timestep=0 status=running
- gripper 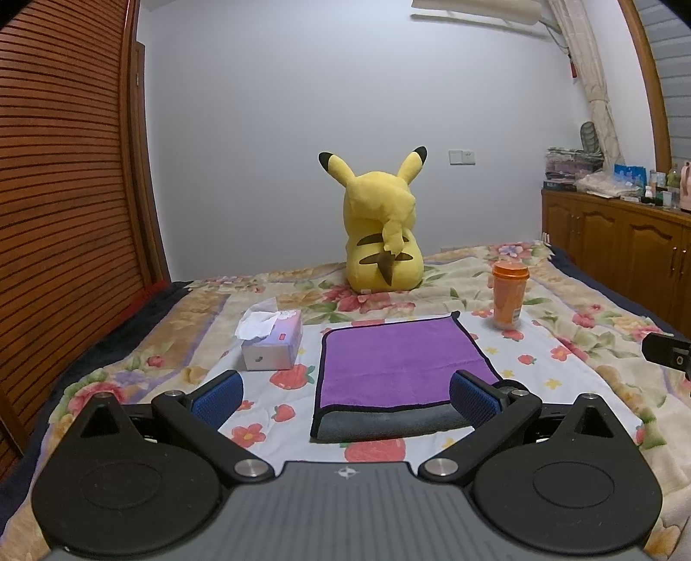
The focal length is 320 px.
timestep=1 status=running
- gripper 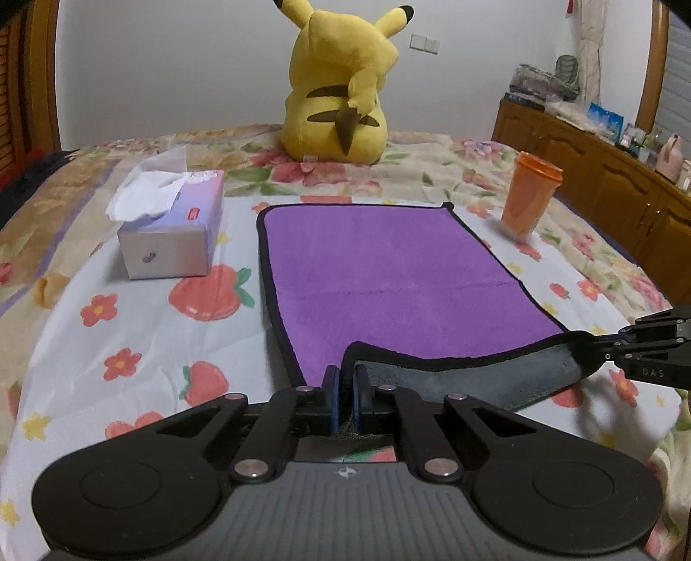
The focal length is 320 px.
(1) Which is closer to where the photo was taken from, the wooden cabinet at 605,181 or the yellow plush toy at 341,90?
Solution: yellow plush toy
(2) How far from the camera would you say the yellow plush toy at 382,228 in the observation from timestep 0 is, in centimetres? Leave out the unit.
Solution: 90.6
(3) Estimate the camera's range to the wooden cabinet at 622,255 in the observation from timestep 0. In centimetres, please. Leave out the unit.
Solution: 115.9
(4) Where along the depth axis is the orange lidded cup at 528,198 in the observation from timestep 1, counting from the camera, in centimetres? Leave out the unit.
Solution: 41.6
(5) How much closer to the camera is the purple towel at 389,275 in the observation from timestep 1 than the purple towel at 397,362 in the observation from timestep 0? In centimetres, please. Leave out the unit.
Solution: 23.5
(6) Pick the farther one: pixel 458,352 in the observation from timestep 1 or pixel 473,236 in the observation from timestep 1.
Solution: pixel 473,236 in the observation from timestep 1
